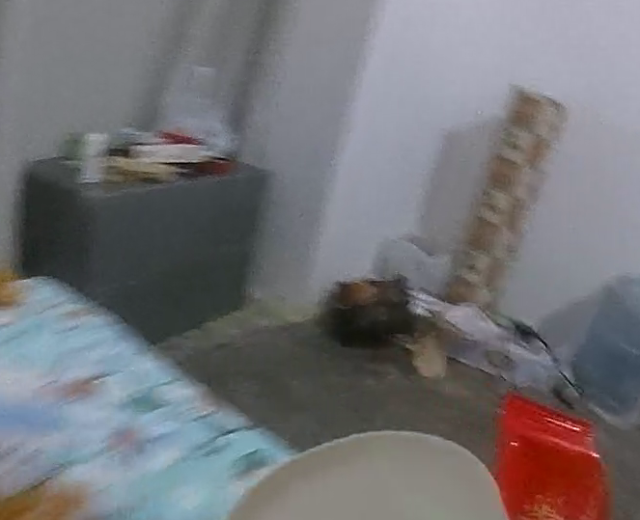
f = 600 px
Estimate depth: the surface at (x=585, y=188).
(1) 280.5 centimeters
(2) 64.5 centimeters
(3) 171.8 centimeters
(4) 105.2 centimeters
3
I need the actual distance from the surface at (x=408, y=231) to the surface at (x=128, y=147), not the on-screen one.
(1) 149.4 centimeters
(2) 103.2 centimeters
2
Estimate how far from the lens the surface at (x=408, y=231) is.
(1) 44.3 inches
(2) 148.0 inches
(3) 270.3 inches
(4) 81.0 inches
4
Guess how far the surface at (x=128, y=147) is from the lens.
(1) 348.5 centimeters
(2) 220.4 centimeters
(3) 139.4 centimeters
3
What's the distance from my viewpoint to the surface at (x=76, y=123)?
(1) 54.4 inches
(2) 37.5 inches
1
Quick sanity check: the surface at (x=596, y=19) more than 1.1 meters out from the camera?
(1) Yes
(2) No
1
